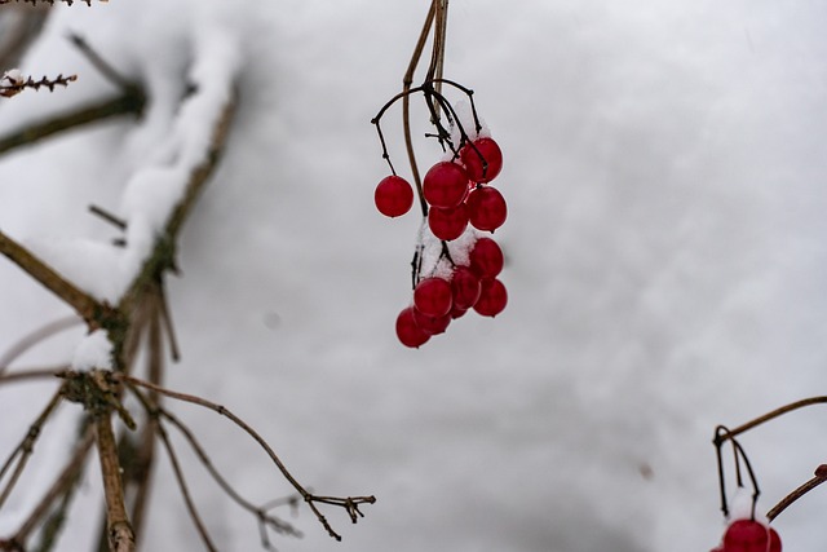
Measured from the camera, the thin branch fork seen at <264, 445> is 0.274 m away.
As far as I can tell, the point at <777, 191> is 0.360 m from the camera.
The z-distance from the camera to the point at <826, 228> is 0.351 m.
From where the picture was taken, the point at <693, 329> is about 0.365 m away.
From where the picture was taken, the point at <818, 226> is about 0.352 m away.
As the crow flies, the point at <777, 191> to the thin branch fork seen at <264, 445> is 0.185 m.
